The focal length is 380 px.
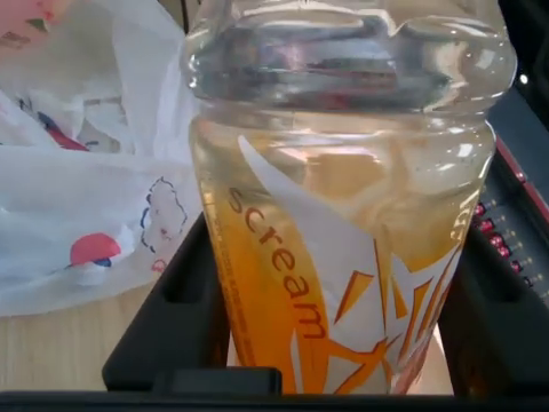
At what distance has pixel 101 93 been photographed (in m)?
0.266

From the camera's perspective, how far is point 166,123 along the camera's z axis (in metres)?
0.281

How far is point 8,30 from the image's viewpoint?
0.717ft

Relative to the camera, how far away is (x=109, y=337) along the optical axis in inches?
7.40

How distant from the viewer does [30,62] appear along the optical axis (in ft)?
0.746

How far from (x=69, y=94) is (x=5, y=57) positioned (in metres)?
0.036

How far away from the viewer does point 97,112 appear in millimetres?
257

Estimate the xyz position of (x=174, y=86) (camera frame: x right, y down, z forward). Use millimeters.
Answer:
(-75, -92, 294)

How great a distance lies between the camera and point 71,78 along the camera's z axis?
25.0 cm

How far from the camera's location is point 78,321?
0.585 feet

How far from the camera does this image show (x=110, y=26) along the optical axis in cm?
28.3

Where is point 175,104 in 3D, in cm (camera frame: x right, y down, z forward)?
(-7.3, -7.6, 28.9)

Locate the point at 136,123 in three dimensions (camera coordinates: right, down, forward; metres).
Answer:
(-0.096, -0.059, 0.273)
